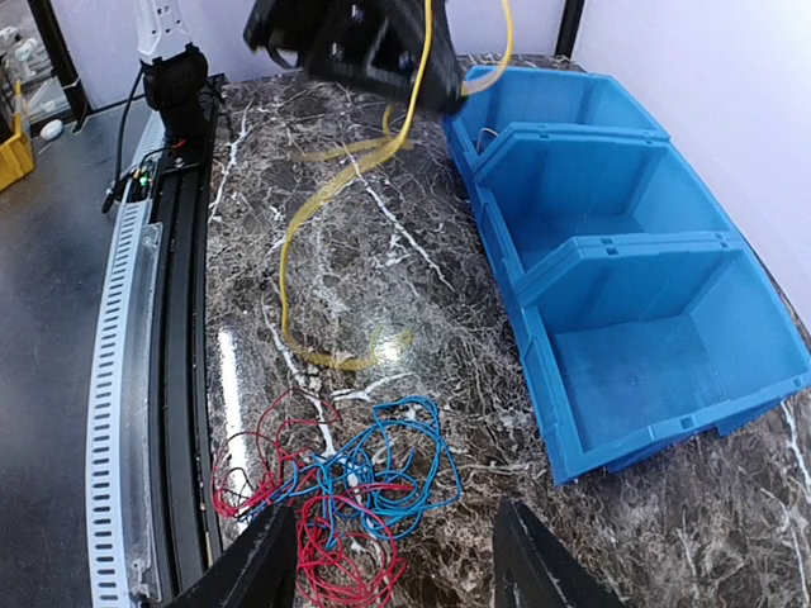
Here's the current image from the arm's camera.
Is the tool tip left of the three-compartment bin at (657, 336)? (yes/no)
Yes.
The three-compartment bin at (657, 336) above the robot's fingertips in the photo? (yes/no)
Yes.
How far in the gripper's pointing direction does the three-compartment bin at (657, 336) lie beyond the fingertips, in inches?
10.8 inches.
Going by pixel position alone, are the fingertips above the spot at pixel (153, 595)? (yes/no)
Yes.
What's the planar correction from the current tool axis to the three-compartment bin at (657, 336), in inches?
10.5 inches to the right, then 4.2 inches down.
